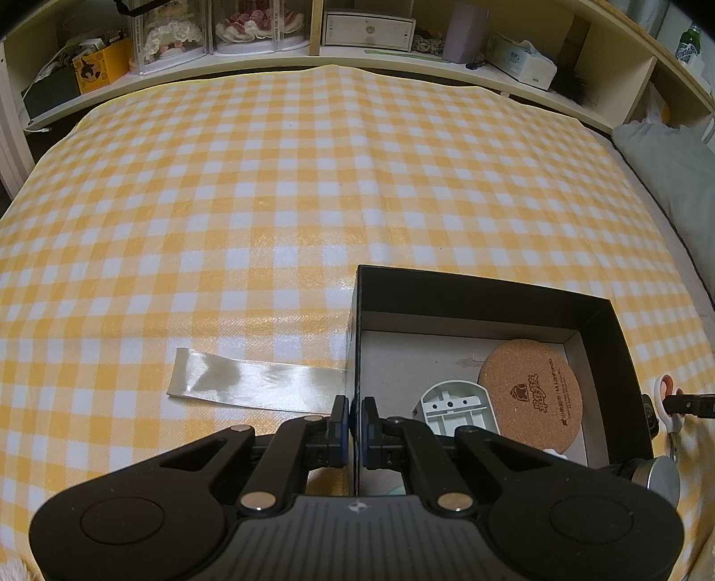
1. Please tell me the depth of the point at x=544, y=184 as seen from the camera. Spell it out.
Thirty-five centimetres
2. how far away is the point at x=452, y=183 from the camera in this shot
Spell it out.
Thirty-three centimetres
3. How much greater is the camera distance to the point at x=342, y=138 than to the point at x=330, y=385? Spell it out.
Twelve centimetres
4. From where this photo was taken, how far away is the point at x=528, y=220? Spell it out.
Thirty-two centimetres
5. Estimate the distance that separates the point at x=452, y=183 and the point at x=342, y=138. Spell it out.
Thirteen centimetres
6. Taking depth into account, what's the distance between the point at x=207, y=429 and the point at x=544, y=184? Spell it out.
Forty-four centimetres
